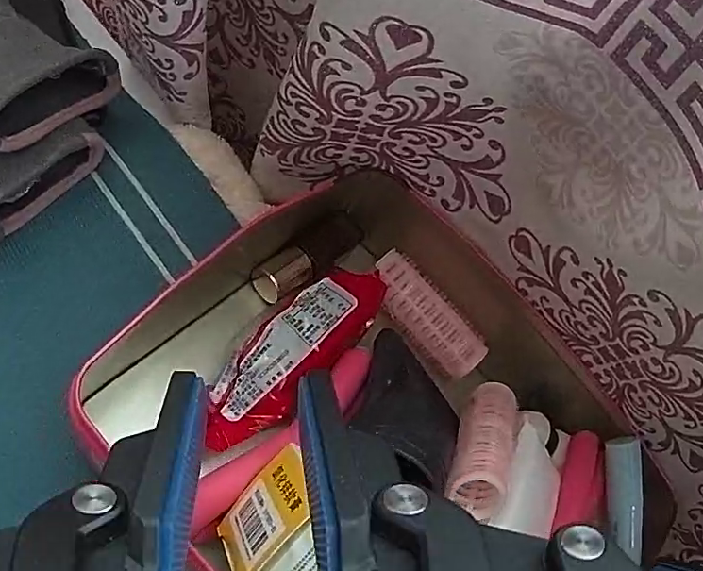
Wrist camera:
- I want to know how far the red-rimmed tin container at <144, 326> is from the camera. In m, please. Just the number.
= 0.203
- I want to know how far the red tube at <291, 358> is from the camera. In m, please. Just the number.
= 0.241
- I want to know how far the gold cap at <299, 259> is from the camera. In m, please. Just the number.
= 0.278
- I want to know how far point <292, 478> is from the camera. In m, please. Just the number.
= 0.187
